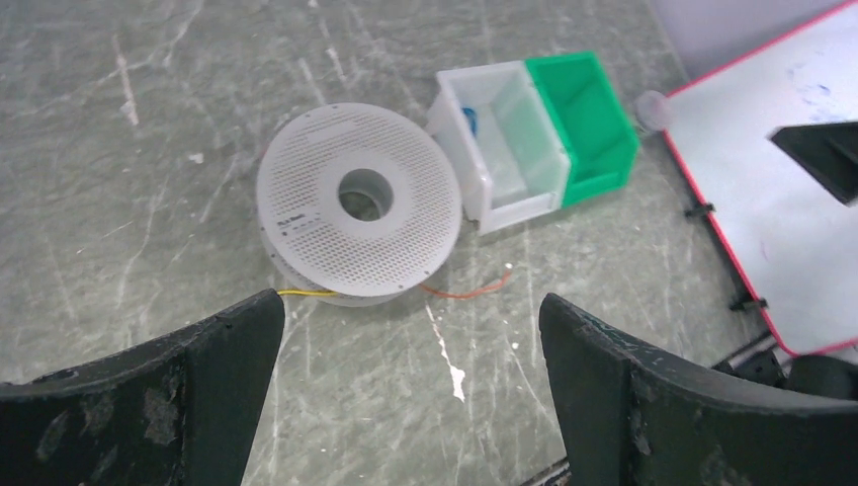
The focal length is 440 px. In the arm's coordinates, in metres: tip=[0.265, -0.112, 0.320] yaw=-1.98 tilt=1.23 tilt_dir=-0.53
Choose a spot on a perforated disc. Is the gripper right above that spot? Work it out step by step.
Perforated disc: at (349, 149)
Spot straight below the gripper: (316, 357)
Error right in the picture ≈ 0.008 m
Error up in the picture ≈ 0.195 m
Picture right, in the arm's axes = (cos(yaw), sin(yaw)) = (cos(-1.98), sin(-1.98)) = (-0.398, -0.917)
Picture up, in the arm's axes = (-sin(yaw), cos(yaw)) = (0.917, -0.398)
Move = error right * picture right + error up * picture up = 0.008 * (-0.398, -0.917) + 0.195 * (0.917, -0.398) = (0.176, -0.085) m
Target = tip + move = (0.265, -0.112) + (0.176, -0.085) = (0.441, -0.197) m
Length of the move = sqrt(0.176^2 + (-0.085)^2) = 0.195 m
Lined up (within 0.02 m)? 0.195 >= 0.02, so no
